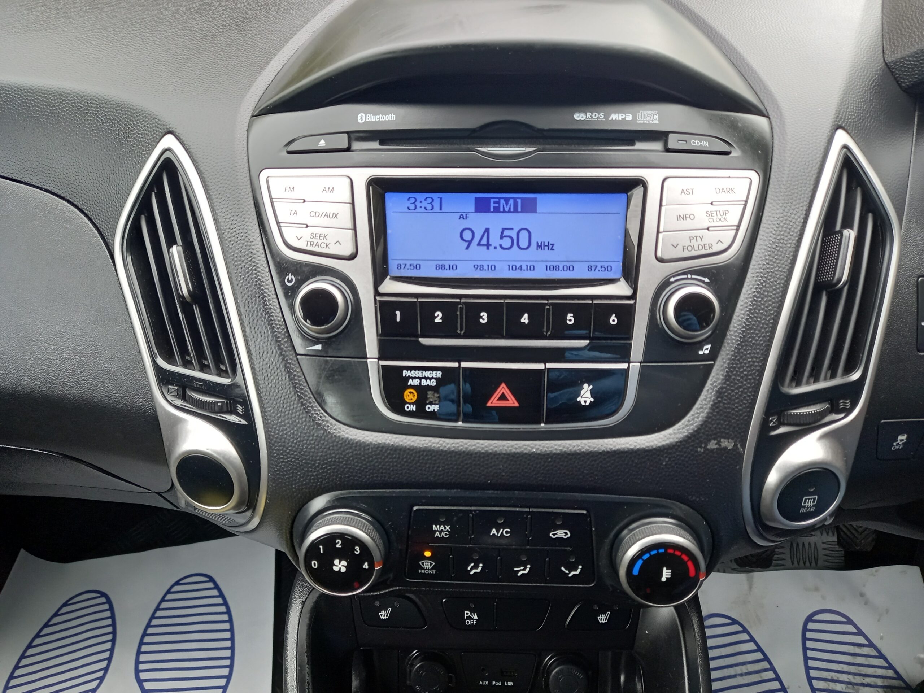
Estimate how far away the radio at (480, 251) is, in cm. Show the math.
Opposite edges: (254, 193), (766, 193)
True size: about 27.7 cm
Size in the image = 766 - 254 = 512 px
Focal length: about 670 px
Distance = focal length * true size / size in the image = 670 * 27.7 / 512 = 36.2 cm
